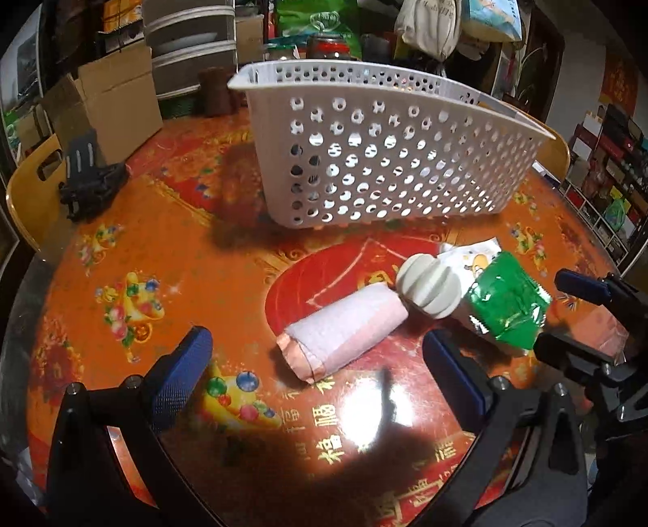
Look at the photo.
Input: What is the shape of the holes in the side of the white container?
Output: Round
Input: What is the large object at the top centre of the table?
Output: A white perforated basket
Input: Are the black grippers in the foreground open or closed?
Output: The grippers are open.
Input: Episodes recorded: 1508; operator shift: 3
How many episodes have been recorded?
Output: 1508 episodes
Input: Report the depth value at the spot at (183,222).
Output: About 8.7in.
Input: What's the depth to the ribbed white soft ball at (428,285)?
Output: About 5.1in.
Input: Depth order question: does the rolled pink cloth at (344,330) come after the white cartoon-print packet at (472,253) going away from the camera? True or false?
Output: False.
